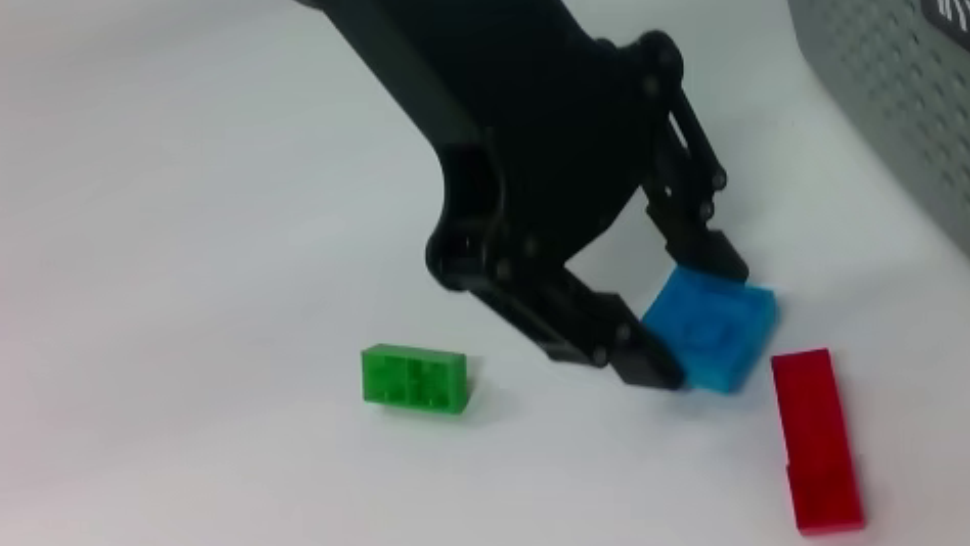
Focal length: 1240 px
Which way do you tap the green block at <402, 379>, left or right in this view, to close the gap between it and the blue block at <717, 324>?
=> right
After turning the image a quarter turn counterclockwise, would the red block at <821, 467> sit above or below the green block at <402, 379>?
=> above
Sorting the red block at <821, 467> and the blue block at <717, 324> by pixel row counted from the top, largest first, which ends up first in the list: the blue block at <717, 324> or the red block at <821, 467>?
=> the red block
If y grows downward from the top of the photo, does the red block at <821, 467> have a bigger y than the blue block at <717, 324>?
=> yes
